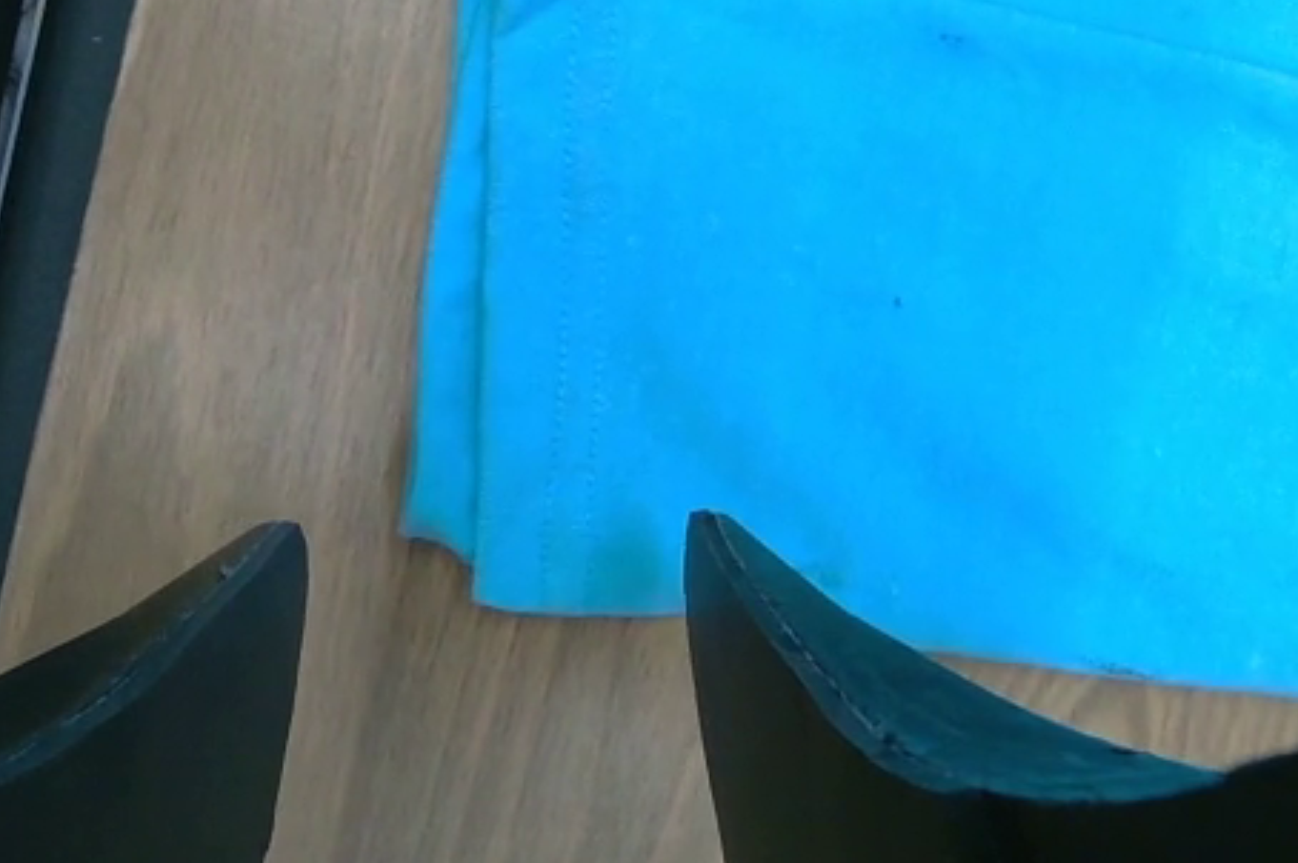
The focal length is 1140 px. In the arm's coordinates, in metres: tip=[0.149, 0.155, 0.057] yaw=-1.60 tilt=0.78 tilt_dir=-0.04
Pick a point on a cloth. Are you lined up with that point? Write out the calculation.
Cloth: at (1127, 444)
Where the gripper would land if lowered straight down: (498, 498)
Gap right in the image ≈ 0.102 m
Gap up in the image ≈ 0.008 m
Image right, in the arm's axes = (cos(yaw), sin(yaw)) = (cos(-1.60), sin(-1.60)) = (-0.029, -1.000)
Image up, in the arm's axes = (-sin(yaw), cos(yaw)) = (1.000, -0.029)
Move = gap right * image right + gap up * image up = 0.102 * (-0.029, -1.000) + 0.008 * (1.000, -0.029) = (0.005, -0.102) m
Target = tip + move = (0.149, 0.155) + (0.005, -0.102) = (0.154, 0.053) m
Length of the move = sqrt(0.005^2 + (-0.102)^2) = 0.102 m
Lined up (within 0.02 m)? 0.102 >= 0.02, so no
